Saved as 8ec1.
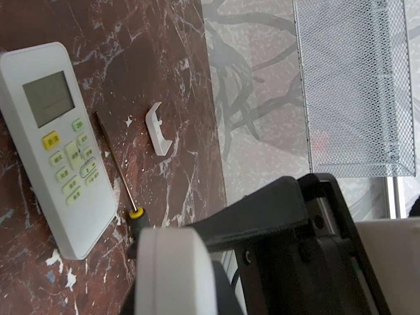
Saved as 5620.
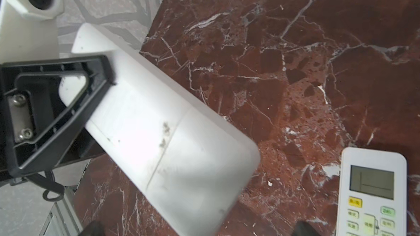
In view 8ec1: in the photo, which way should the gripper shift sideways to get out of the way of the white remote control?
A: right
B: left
A
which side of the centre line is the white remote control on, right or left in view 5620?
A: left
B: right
B
